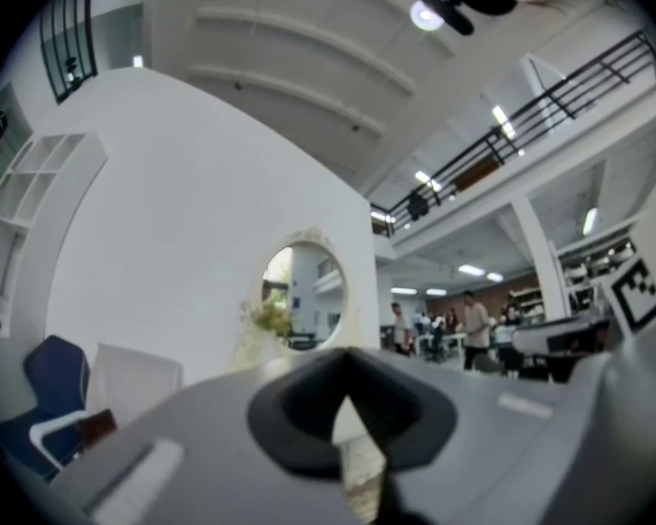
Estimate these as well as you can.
How far is the point at (240, 325) from where the picture was taken?
=> 0.70 m
Give an estimate of the distance between the point at (388, 144) and the point at (222, 167).
=> 4.64 m
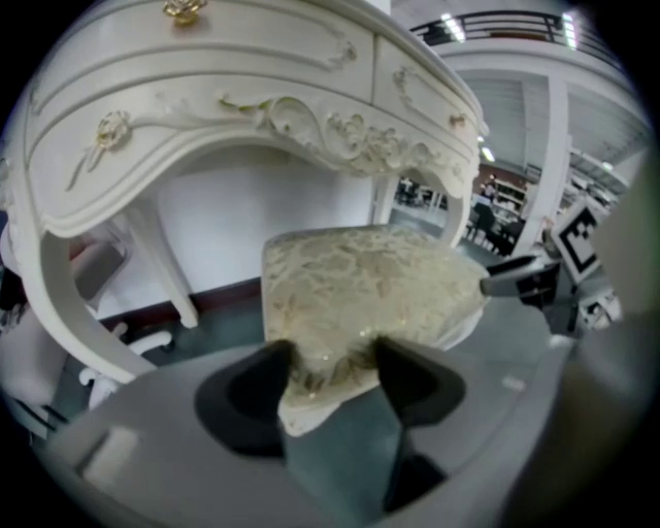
How far is the point at (302, 170) from where the picture was taken?
=> 0.50 m
Give an estimate of the distance between the point at (471, 292) and the point at (273, 164).
=> 0.58 m
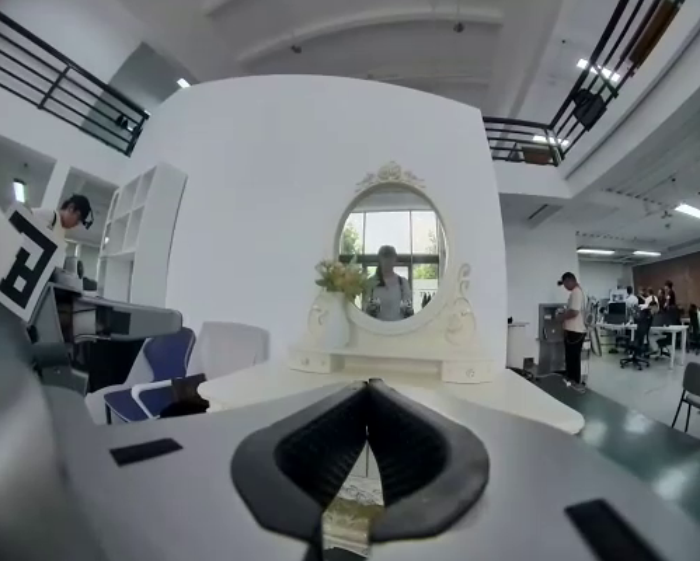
How far is the point at (445, 177) from where the picture was taken?
=> 0.79 m
Give an estimate of the distance between the point at (445, 177) and the point at (547, 265).
=> 3.66 m
